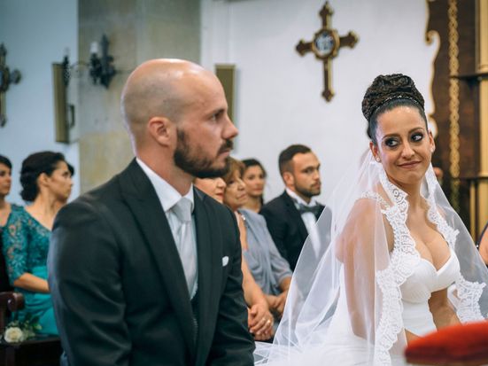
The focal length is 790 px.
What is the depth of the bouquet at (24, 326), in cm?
509.8
